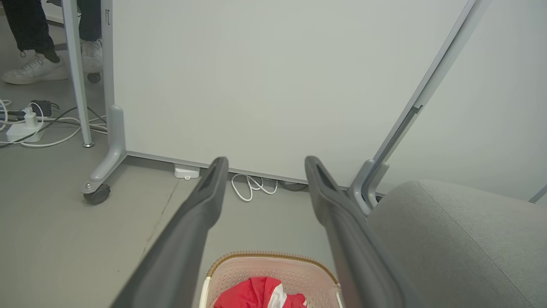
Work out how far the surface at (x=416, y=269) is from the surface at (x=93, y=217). About 865 millimetres.
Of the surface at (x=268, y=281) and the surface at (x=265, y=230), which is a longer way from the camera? The surface at (x=265, y=230).
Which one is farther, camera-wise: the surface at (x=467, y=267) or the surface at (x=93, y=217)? The surface at (x=93, y=217).
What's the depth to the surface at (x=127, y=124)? About 675 millimetres.
